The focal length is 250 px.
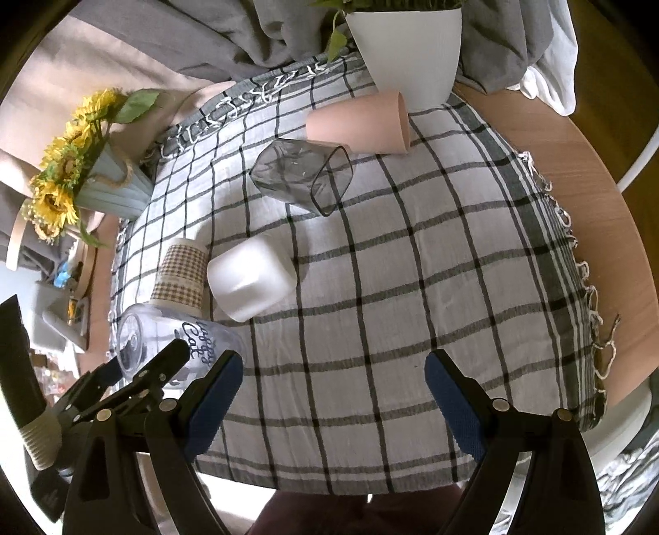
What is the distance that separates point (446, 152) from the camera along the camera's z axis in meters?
0.24

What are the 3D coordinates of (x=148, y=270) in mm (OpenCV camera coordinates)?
(-306, -21, 341)

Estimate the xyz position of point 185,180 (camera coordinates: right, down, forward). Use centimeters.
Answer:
(-26.1, -18.1, 37.2)

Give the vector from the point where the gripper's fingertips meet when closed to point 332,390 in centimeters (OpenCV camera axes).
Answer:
(-0.2, 6.1, 8.6)

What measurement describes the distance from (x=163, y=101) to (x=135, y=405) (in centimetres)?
55.5

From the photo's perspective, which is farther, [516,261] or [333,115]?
[333,115]

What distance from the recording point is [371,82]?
309mm

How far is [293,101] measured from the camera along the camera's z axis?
348 mm

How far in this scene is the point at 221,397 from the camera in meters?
0.09

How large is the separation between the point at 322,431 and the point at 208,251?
0.834ft

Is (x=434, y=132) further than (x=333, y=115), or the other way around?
(x=434, y=132)

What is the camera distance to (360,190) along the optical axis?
26.1 centimetres

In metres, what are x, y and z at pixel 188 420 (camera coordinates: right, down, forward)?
(-0.046, 0.044, 0.063)

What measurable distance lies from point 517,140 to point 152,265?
0.57m

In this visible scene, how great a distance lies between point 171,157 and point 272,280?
450 millimetres

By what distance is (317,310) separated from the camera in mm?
240

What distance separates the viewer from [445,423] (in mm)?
179

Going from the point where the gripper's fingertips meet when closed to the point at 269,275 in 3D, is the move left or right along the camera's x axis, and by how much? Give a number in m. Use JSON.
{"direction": "left", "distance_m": 0.053}

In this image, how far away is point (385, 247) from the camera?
236 mm

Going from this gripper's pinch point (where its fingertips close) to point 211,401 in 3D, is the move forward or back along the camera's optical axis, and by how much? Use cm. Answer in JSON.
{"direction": "back", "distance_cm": 5.1}

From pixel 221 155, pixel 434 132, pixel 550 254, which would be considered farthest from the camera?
pixel 221 155

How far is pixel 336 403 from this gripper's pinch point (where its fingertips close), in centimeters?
10.9

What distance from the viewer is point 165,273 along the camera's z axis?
236 millimetres

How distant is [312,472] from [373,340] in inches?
5.75

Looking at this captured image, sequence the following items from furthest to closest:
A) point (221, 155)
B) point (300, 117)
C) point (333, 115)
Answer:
point (221, 155), point (300, 117), point (333, 115)

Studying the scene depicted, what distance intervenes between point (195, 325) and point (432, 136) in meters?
0.32

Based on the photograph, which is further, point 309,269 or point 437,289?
point 309,269
